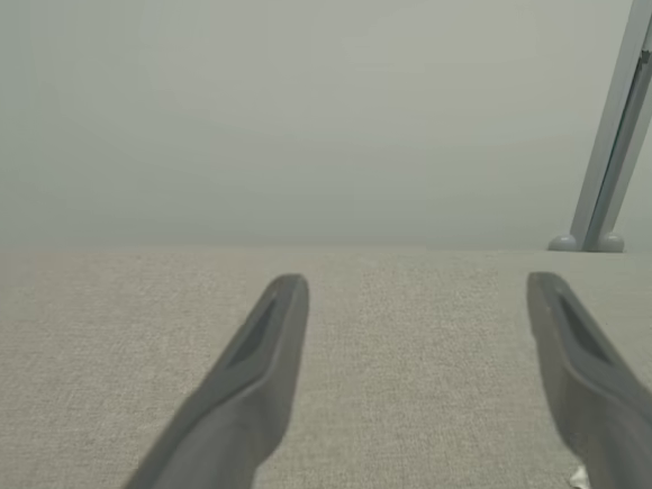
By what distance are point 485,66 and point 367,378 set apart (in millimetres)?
453

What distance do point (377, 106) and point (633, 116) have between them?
33.0cm

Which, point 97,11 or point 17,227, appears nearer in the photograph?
point 97,11

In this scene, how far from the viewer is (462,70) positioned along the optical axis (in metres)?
0.609

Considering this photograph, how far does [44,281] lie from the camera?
0.370 meters

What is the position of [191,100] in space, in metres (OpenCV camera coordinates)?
(-0.139, -0.152, 0.618)

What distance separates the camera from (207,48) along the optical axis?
0.594 meters

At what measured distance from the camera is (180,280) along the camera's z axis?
14.44 inches

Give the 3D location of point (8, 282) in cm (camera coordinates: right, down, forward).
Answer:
(-19.1, 2.4, 36.9)

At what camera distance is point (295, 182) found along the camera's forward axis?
66.7cm

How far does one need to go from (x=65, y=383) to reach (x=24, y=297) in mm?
98

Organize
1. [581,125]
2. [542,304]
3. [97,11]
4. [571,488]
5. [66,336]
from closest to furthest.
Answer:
[542,304] < [571,488] < [66,336] < [97,11] < [581,125]

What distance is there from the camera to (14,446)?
246mm

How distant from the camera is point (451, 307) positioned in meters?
0.338

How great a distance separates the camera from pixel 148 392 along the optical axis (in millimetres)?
272

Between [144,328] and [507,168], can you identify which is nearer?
[144,328]

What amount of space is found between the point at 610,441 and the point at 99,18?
62.2 centimetres

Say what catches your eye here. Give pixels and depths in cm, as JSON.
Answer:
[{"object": "grey post", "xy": [641, 68], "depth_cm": 61.7}]
